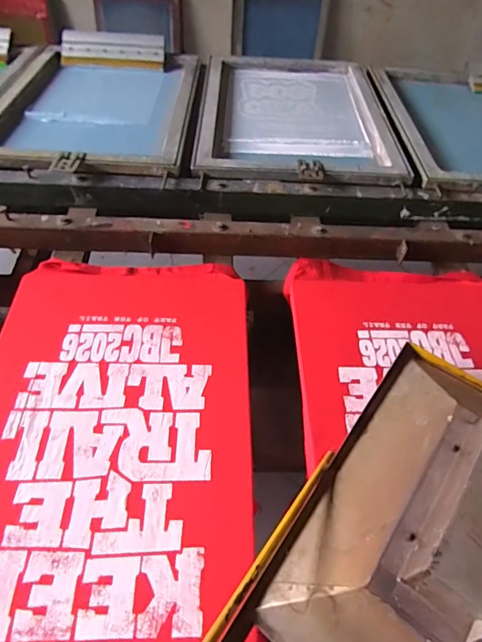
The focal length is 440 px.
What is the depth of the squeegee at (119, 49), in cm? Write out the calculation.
Opposite edges: (60, 47), (165, 52)
Real size ≈ 30.9 cm
Size in the image = √((165 − 60)² + (52 − 47)²) = 105 px
Depth = focal length × real size / size in the image = 440 × 30.9 / 105 = 129.5 cm
